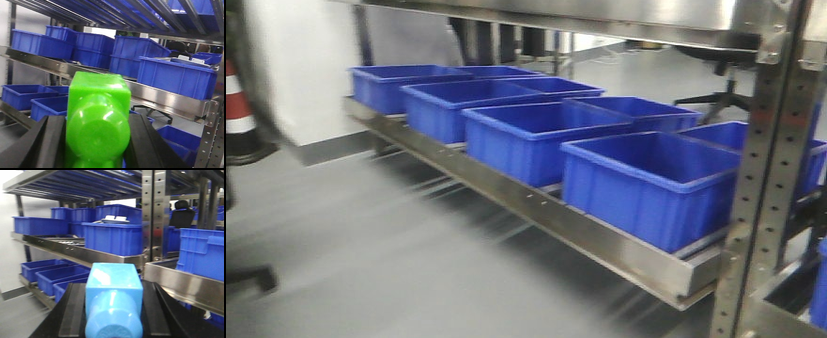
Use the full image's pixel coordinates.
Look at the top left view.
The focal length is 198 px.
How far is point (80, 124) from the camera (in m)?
0.087
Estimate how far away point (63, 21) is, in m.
2.419
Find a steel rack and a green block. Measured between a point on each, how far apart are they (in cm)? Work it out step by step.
Steel rack: at (168, 98), depth ≈ 101.2 cm
Green block: at (97, 112), depth ≈ 8.7 cm
Difference in the image plane ≈ 40.6 cm
Depth difference = 101.2 - 8.7 = 92.5 cm
Distance = sqrt(difference in the image plane^2 + depth difference^2) = sqrt(40.6^2 + 92.5^2) = 101.0 cm
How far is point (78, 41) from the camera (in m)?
2.000
